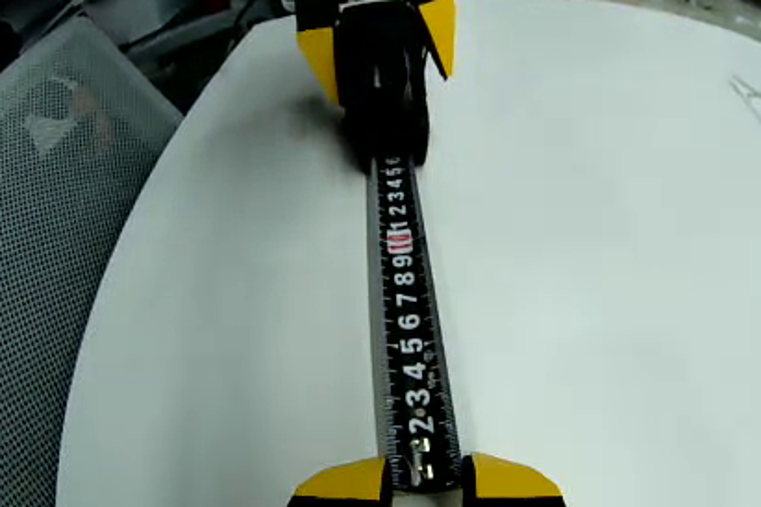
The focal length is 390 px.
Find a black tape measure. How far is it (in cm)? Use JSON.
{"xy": [421, 445], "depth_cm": 11.7}
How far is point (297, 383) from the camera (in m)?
0.14
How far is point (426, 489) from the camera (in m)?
0.11
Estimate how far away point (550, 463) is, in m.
0.12
